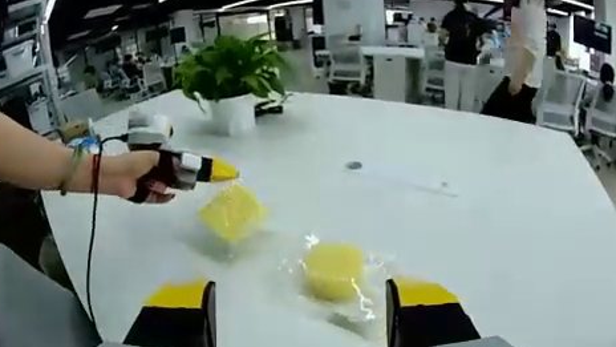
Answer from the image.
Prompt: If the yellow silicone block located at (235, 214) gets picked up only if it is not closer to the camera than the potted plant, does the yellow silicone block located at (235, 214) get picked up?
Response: no

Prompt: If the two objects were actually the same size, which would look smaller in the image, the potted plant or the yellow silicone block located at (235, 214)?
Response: the potted plant

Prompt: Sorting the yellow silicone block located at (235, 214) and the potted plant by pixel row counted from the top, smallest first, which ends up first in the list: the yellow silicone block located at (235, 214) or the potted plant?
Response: the potted plant

